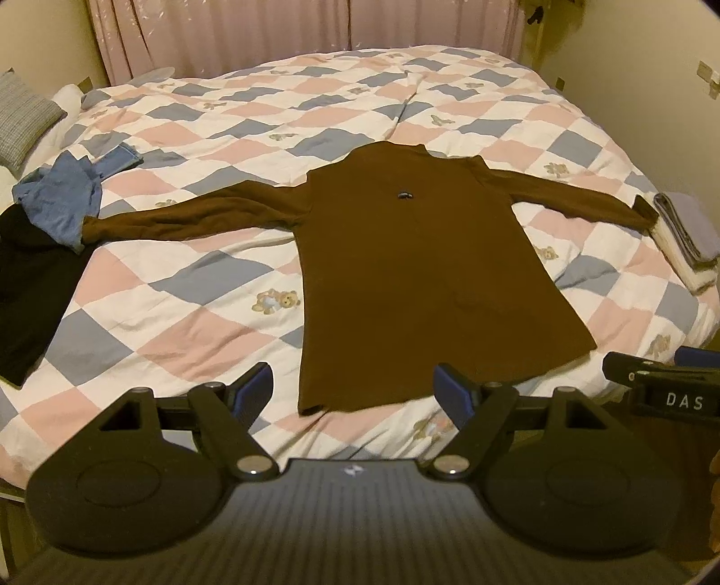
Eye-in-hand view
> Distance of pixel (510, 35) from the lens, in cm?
156 cm
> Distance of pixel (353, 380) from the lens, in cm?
42 cm
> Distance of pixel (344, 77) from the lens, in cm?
103 cm
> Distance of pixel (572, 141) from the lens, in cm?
77 cm
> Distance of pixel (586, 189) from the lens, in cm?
68 cm
